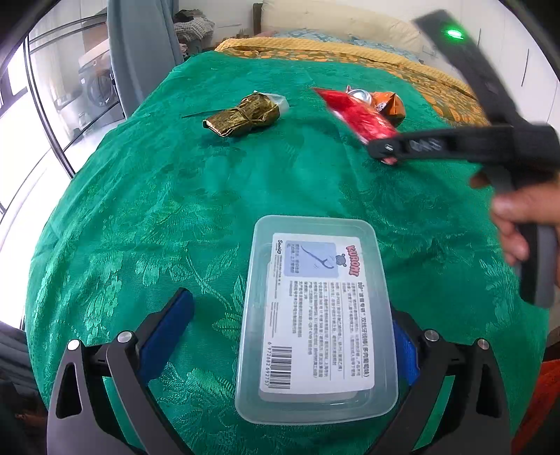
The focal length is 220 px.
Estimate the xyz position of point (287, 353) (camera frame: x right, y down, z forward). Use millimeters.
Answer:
(3, 41, 66)

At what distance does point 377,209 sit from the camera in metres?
0.149

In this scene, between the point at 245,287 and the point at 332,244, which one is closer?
the point at 332,244

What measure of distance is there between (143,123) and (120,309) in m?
0.286

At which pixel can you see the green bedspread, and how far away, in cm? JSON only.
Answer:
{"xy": [175, 196], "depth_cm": 15.7}

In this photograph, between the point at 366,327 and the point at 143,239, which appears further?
the point at 143,239

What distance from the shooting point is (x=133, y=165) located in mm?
189

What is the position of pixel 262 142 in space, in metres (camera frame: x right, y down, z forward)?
(-0.017, -0.092, 0.200)

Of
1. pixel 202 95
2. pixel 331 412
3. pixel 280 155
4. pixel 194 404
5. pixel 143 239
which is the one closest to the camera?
pixel 331 412

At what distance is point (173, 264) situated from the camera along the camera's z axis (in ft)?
0.401

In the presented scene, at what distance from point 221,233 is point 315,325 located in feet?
0.289

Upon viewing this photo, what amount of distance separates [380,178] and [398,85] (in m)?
0.472

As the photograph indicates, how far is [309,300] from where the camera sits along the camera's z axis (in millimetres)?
78

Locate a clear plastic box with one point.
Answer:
[317, 315]

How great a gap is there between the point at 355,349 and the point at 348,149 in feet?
0.619

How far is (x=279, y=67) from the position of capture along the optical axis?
419 millimetres

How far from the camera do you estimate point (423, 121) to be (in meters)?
0.284

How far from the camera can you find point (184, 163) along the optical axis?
0.601 ft

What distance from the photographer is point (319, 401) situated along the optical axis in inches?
2.19
